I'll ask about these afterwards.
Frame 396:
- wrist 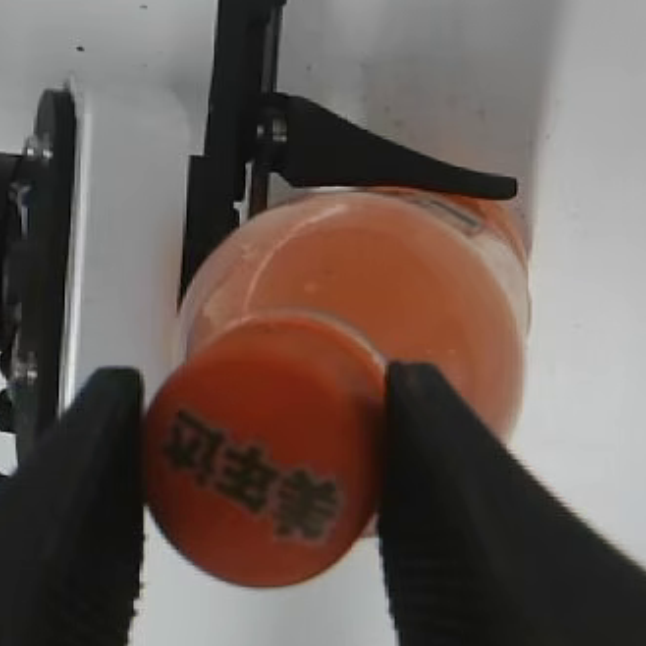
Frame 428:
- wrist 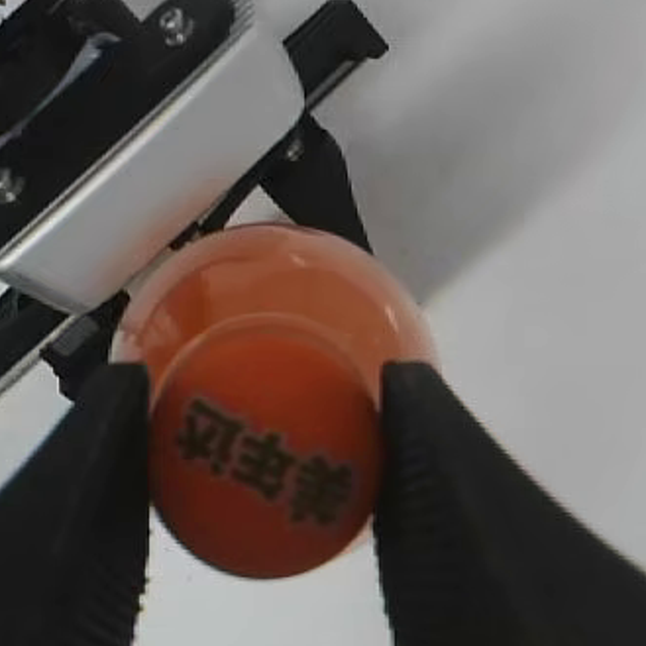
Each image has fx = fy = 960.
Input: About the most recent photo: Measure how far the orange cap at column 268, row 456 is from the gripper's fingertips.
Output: 0.011 meters.
